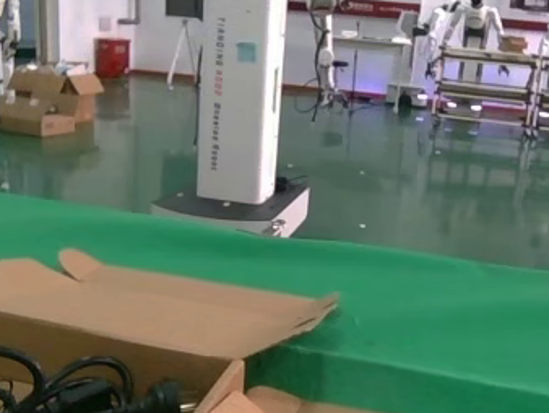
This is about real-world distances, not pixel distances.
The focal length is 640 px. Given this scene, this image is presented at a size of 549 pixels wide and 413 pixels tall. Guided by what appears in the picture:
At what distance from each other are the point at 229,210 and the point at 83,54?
4764 mm

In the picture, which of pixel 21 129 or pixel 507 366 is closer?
pixel 507 366

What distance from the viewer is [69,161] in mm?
4232

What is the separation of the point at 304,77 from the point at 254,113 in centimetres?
385.9

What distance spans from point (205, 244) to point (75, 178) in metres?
3.292

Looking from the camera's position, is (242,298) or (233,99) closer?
(242,298)

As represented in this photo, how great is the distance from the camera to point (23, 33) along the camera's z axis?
633.6cm

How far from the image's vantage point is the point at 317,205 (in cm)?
355.0

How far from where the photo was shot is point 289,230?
283.7cm

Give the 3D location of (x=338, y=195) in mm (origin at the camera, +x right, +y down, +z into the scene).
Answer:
(381, -62, 3730)

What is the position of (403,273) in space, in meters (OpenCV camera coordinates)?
(0.148, 0.077, 0.719)

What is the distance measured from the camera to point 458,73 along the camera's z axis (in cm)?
585.7

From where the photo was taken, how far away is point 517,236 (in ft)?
10.593

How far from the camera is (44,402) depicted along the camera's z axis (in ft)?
1.352

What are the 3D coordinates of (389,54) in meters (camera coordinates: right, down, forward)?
(1.144, -1.515, 6.260)

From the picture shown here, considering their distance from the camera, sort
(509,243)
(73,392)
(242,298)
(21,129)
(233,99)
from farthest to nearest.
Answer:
(21,129) > (509,243) > (233,99) > (242,298) > (73,392)

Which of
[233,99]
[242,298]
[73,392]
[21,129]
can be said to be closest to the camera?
[73,392]

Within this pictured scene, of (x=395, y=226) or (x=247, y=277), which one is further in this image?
(x=395, y=226)

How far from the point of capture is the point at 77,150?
451.5cm

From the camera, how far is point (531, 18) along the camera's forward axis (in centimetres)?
592.9

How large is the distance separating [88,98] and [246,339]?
5.082 m

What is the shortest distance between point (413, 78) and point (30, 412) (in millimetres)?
6131

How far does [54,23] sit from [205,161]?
176.06 inches
